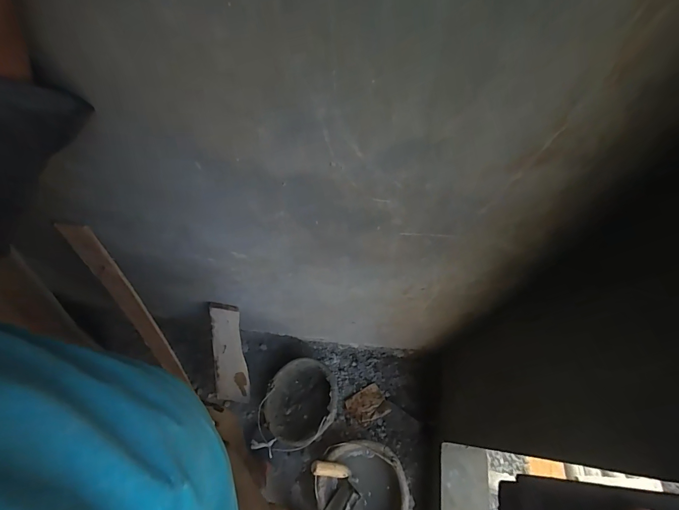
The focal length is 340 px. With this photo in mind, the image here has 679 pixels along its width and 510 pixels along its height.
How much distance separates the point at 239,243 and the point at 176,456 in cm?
29.8

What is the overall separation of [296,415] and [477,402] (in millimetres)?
562

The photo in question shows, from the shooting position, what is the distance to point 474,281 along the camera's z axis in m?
0.54

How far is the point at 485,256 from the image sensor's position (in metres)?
0.47

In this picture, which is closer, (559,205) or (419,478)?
(559,205)

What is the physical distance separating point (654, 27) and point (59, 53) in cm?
38.5

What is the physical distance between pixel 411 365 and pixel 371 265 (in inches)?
31.99

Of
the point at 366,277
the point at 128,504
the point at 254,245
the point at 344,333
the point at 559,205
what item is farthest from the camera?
the point at 344,333

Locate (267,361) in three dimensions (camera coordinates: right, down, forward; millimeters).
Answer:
(-271, 402, 1295)

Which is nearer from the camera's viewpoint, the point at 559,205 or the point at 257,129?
the point at 257,129

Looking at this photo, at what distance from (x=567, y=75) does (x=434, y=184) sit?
0.14 m

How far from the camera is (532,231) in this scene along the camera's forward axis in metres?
0.40

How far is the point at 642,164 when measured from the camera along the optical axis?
0.951 ft

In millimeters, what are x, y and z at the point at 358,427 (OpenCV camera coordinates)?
(66, 583, 1161)

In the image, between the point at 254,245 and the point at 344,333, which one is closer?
the point at 254,245

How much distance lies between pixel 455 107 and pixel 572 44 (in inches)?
2.98

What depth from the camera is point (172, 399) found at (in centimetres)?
32.4

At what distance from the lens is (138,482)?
0.24 meters

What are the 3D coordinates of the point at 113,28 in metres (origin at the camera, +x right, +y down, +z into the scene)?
(-0.151, -0.151, 0.230)

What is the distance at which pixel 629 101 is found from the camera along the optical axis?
23.7 cm

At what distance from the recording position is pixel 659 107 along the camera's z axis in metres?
0.24

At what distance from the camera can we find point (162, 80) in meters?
0.26

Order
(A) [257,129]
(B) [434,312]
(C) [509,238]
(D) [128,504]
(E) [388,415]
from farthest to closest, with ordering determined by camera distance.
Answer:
(E) [388,415] → (B) [434,312] → (C) [509,238] → (A) [257,129] → (D) [128,504]
